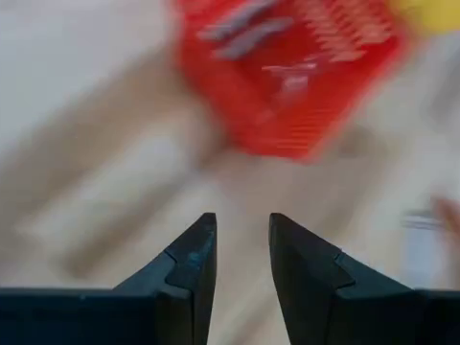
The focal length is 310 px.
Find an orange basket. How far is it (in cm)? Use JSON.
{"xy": [285, 58], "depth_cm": 24.4}
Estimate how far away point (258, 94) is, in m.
0.231
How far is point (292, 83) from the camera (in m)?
0.244
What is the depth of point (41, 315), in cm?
3.4
